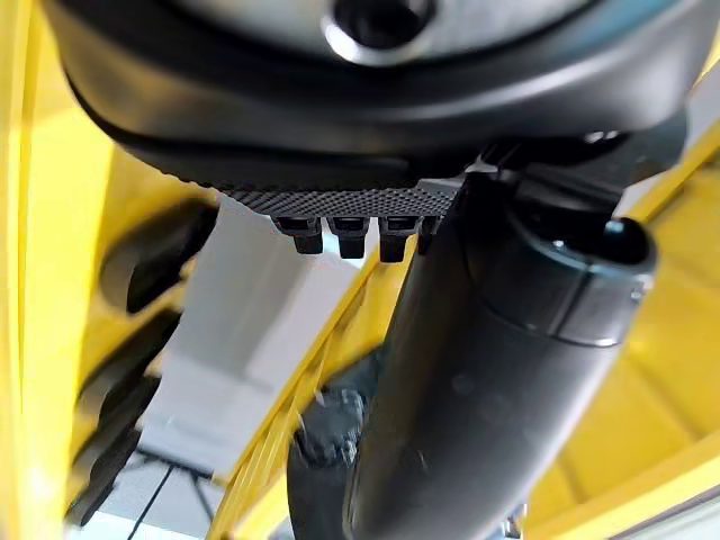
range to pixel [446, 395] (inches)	2.7
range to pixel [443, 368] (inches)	2.7
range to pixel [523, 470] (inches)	2.8
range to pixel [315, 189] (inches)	2.6
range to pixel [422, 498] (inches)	3.3
